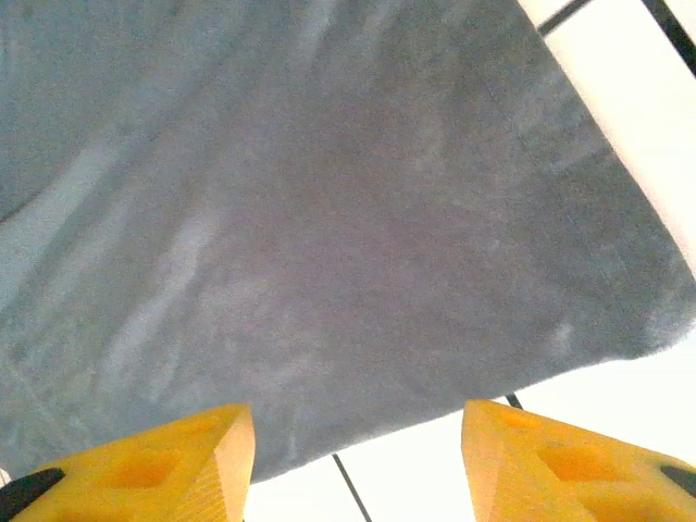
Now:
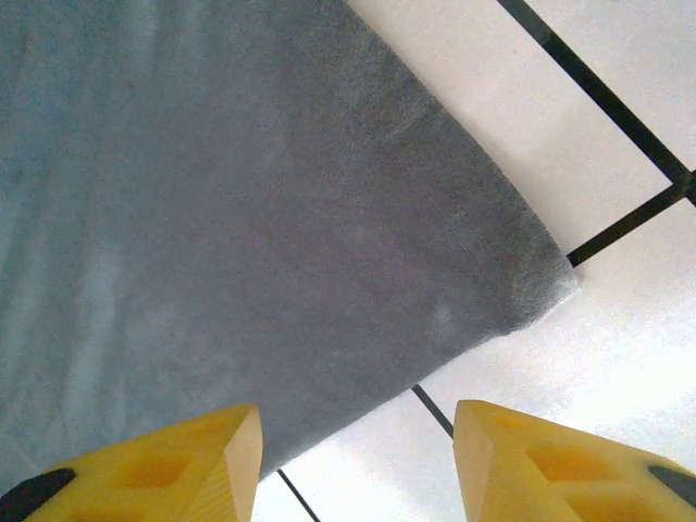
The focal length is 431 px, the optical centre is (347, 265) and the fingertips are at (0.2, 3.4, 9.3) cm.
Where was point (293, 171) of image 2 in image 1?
[441, 178]
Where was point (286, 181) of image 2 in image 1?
[430, 185]
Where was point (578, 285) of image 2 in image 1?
out of view
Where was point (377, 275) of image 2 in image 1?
[504, 287]
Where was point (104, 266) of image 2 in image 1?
[198, 230]
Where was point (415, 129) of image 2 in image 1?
[581, 166]
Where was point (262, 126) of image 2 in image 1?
[420, 133]
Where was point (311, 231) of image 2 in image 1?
[444, 235]
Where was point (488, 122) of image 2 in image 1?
[653, 173]
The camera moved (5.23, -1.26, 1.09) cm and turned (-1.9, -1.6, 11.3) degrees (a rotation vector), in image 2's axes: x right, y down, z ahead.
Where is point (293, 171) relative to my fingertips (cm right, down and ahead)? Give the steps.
Same point in image 1: (441, 178)
Lens distortion: small
Without the rotation = (441, 178) rotated by (1.9, 1.6, -11.3) degrees = (434, 144)
Shift in x = 434 - 293 = 141 px
Pixels from centre = 434 - 347 = 87 px
Depth = (focal length * move right - pixels from centre * move ahead) / shift = (431 * 5.23 - 87 * 1.09) / 141 = (2254.13 - 94.83) / 141 = 2159.3 / 141 = 15.3 cm
Right of the camera = (x - centre x) * depth / focal length = (293 - 347) * 15.3 / 431 = -1.9 cm
Down from the camera = (y - centre y) * depth / focal length = (171 - 265) * 15.3 / 431 = -3.3 cm
Offset = (right, down, depth) - fingertips = (-1.9, -3.3, 15.3) - (0.2, 3.4, 9.3) = (-2.1, -6.7, 6.0) cm
Would closing now pinch that exact spot? no
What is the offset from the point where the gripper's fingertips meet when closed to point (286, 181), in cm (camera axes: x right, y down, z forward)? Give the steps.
Same point in image 1: (430, 185)
Lens distortion: small
Without the rotation = (430, 185) rotated by (1.9, 1.6, -11.3) degrees = (424, 154)
Shift in x = 424 - 286 = 138 px
Pixels from centre = 424 - 347 = 77 px
Depth = (focal length * move right - pixels from centre * move ahead) / shift = (431 * 5.23 - 77 * 1.09) / 138 = (2254.13 - 83.93) / 138 = 2170.2 / 138 = 15.7 cm
Right of the camera = (x - centre x) * depth / focal length = (286 - 347) * 15.7 / 431 = -2.2 cm
Down from the camera = (y - centre y) * depth / focal length = (181 - 265) * 15.7 / 431 = -3.1 cm
Offset = (right, down, depth) - fingertips = (-2.2, -3.1, 15.7) - (0.2, 3.4, 9.3) = (-2.4, -6.5, 6.4) cm
Would closing now pinch that exact spot? no
